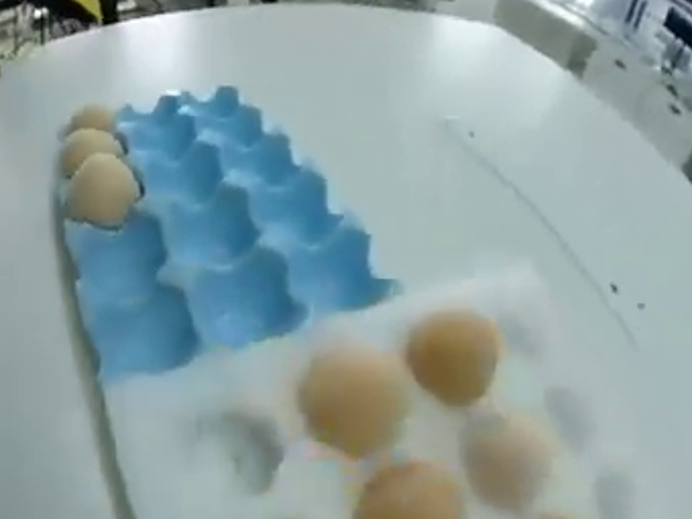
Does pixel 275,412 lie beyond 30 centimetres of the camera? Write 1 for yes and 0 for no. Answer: 0
